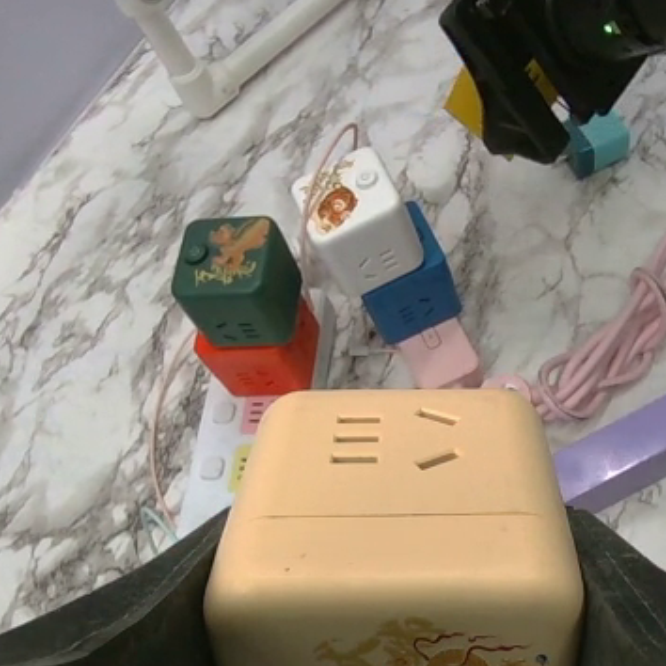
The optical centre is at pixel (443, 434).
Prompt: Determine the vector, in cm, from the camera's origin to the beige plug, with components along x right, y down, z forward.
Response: -0.7, 2.3, 10.2

